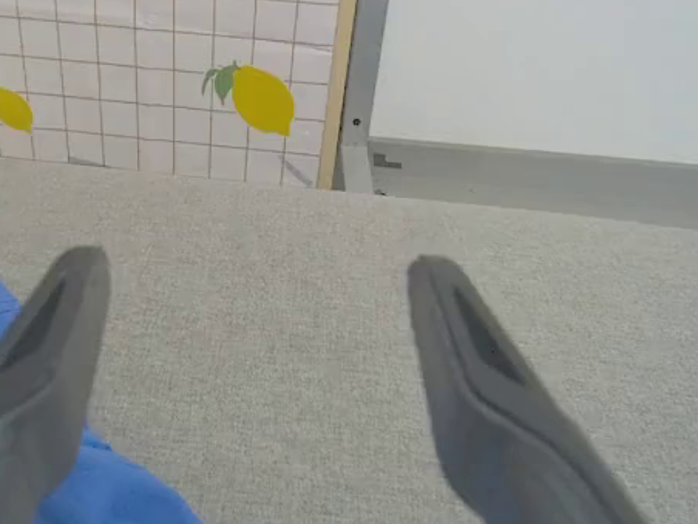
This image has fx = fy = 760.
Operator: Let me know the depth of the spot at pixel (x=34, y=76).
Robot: Roughly 36.3 inches
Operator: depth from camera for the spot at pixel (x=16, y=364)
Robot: Roughly 3.2 inches
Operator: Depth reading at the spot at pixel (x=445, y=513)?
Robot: Roughly 11.4 inches
